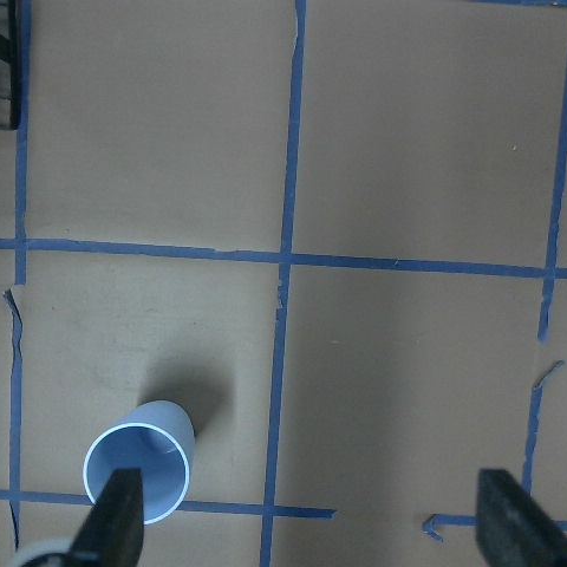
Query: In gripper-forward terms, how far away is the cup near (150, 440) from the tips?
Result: 13 inches.
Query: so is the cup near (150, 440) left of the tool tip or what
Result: Yes
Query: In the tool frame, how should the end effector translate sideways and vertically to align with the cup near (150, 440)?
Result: 5 inches to the left, then 5 inches down.
